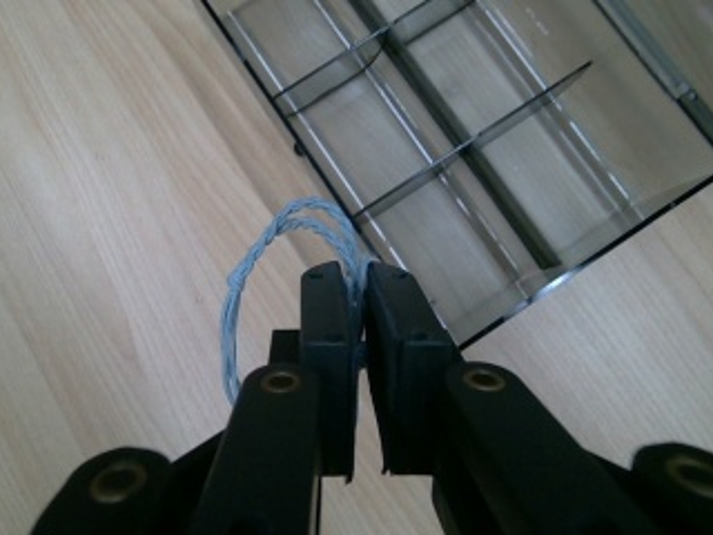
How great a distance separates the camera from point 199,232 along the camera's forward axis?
0.211 m

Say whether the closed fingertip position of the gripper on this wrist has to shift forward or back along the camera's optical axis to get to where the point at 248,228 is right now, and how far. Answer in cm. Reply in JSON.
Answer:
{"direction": "forward", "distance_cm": 10.1}

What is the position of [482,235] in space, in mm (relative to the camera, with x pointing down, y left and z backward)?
(-14, -55, -219)

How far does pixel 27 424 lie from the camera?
19.8cm

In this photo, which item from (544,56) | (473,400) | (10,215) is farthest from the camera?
(544,56)

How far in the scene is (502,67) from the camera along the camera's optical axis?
0.227 meters

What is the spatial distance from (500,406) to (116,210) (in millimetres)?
198

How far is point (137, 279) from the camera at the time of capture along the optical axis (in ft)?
0.680

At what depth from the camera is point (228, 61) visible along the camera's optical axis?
8.69 inches

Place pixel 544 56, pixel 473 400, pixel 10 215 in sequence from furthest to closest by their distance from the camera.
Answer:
pixel 544 56
pixel 10 215
pixel 473 400

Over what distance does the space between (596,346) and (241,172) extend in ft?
0.565

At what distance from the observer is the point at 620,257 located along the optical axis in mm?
222

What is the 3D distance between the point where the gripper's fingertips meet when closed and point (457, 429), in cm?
5.2

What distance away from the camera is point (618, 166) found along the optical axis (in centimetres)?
22.6

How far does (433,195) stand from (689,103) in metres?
0.096

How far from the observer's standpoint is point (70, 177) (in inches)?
8.28

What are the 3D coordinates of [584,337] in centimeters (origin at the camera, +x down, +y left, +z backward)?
(3.0, -9.7, -21.7)

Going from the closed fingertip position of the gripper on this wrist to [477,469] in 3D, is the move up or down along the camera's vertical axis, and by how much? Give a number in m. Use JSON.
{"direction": "down", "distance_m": 0.017}

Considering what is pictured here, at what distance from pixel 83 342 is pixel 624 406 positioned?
0.235 meters

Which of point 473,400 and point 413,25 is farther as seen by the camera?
point 413,25

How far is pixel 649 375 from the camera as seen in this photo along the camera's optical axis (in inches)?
8.53

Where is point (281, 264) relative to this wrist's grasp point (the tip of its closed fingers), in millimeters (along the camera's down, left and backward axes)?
(-8, 32, -99)

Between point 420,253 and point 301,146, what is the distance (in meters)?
0.070

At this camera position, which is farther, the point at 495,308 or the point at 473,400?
the point at 495,308

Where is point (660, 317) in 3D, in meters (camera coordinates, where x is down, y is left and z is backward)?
(0.022, -0.130, -0.220)

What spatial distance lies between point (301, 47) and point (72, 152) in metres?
0.117
